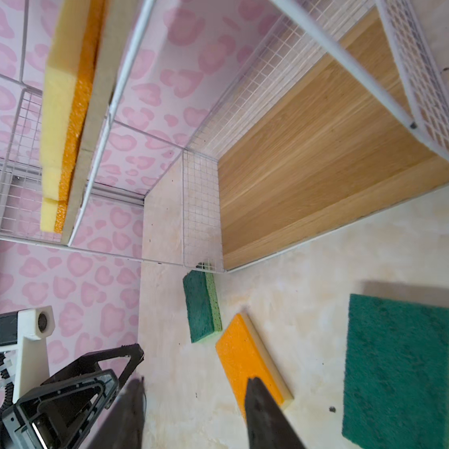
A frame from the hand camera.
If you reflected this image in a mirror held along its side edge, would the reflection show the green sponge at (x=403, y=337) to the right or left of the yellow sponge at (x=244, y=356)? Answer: left
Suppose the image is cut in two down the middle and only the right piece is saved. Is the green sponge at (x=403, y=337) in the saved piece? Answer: yes
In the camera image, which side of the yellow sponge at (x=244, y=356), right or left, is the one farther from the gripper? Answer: right
